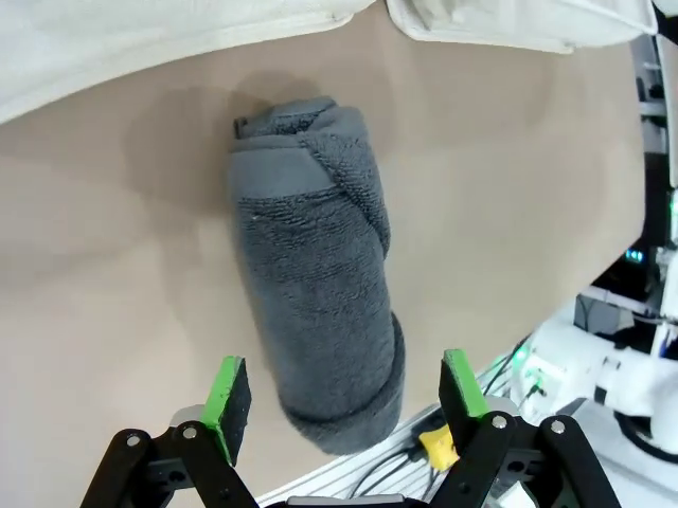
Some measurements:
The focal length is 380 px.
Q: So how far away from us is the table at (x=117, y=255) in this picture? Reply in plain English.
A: It's 19.1 cm away.
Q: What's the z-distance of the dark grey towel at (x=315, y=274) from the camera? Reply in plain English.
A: The camera is 18.1 cm from the dark grey towel at (x=315, y=274).
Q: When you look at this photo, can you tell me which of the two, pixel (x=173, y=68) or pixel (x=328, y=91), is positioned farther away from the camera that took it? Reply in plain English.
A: Pixel (x=328, y=91) lies farther out.
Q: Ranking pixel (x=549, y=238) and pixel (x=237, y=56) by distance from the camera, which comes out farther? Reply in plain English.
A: The farther one is pixel (x=549, y=238).
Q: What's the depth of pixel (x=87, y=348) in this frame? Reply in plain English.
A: I'd say 18.9 cm.
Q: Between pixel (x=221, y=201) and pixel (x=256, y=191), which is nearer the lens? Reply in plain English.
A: Pixel (x=256, y=191), I think.
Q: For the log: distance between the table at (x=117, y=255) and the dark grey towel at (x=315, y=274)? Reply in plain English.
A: 11.4 cm or so.
